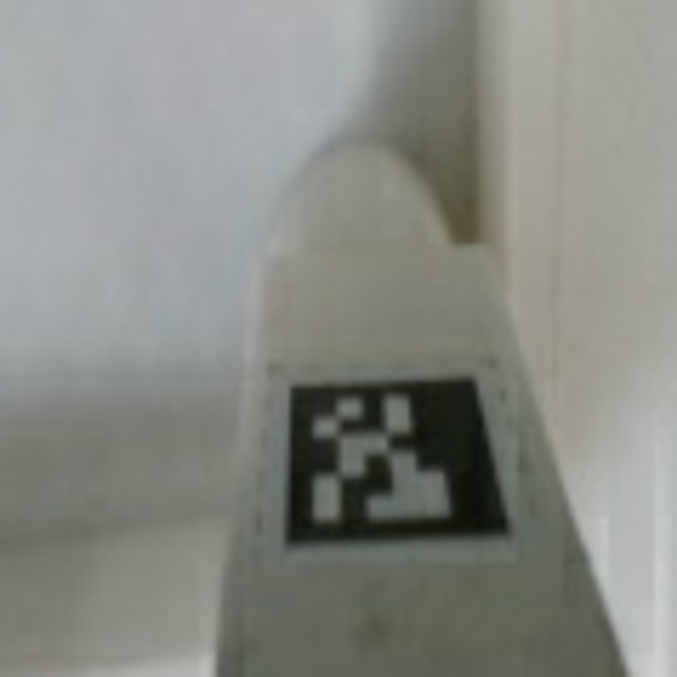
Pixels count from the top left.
Query: The surface at (x=674, y=662) is how far from the camera?
Result: 5.4 in
Query: What's the z-distance of the surface at (x=384, y=298) from the camera?
Result: 4.1 in
Query: Depth of the surface at (x=640, y=452) from the viewer?
Result: 5.1 in
Query: Depth reading at the surface at (x=617, y=65)?
Result: 4.6 in
